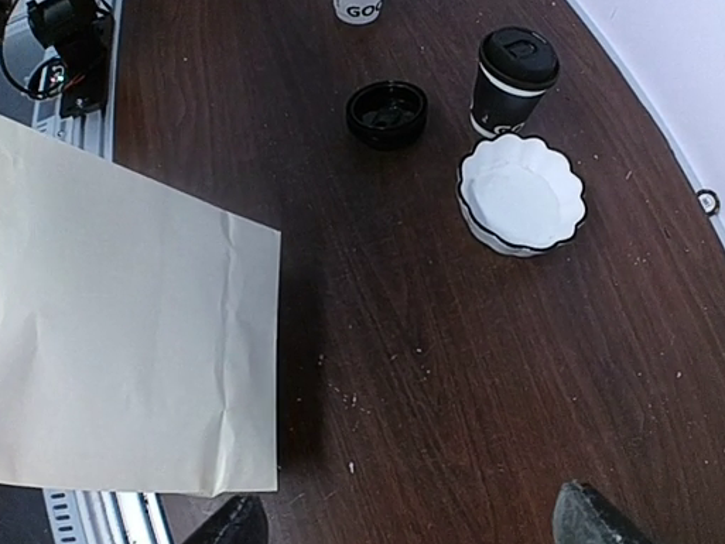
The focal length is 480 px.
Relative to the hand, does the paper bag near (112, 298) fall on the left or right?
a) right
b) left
b
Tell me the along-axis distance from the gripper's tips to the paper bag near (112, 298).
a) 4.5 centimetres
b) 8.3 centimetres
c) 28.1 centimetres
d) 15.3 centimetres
d
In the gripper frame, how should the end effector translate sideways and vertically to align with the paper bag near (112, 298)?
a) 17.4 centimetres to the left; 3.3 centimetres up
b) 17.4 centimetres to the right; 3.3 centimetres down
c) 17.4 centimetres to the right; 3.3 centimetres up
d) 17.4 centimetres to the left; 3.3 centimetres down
d
